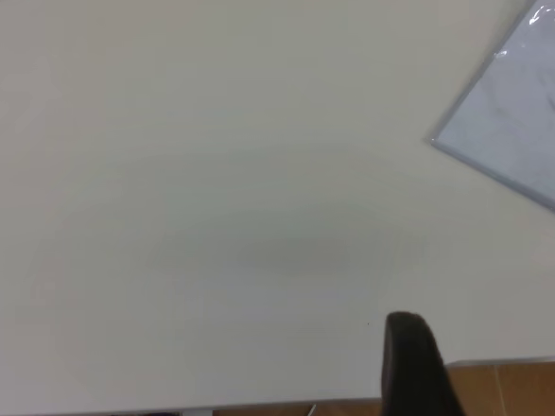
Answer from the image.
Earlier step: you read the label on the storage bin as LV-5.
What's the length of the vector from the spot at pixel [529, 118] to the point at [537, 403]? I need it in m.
0.96 metres.
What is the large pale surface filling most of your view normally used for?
Placing things on or working at
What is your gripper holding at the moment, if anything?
Nothing that can be seen
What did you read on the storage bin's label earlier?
The label on the storage bin read LV-5.
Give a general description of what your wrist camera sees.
Most of the view is a plain, pale tabletop. A shiny, light grey flat item is partly in view at the upper right, and a dark finger-like part reaches in from the bottom edge. Past the near edge of the table there is a strip of brown surface.
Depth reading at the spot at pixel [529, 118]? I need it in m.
0.55 metres.
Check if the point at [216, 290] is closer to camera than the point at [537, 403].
Yes.
